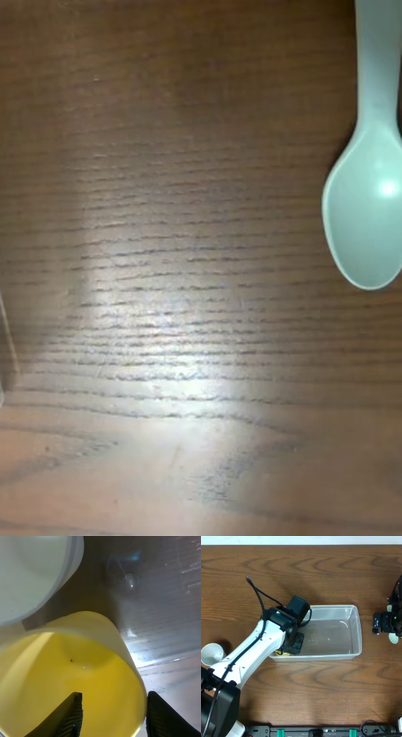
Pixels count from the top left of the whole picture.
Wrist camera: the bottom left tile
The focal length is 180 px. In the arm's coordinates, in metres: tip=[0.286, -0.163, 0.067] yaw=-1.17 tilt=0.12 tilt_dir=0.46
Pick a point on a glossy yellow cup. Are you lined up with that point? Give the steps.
Glossy yellow cup: at (58, 675)
Spot straight below the gripper: (109, 650)
Offset right in the image ≈ -0.041 m
Offset up in the image ≈ -0.014 m
Image right, in the arm's axes = (cos(yaw), sin(yaw)) = (cos(-1.17), sin(-1.17)) = (0.390, -0.921)
Image up, in the arm's axes = (-sin(yaw), cos(yaw)) = (0.921, 0.390)
Move = offset right × image right + offset up × image up = -0.041 × (0.390, -0.921) + (-0.014) × (0.921, 0.390) = (-0.029, 0.032) m
New position = tip + move = (0.286, -0.163) + (-0.029, 0.032) = (0.257, -0.131) m
Distance to move = √((-0.029)² + 0.032²) = 0.043 m
Lined up (within 0.02 m)? 0.043 ≥ 0.02, so no
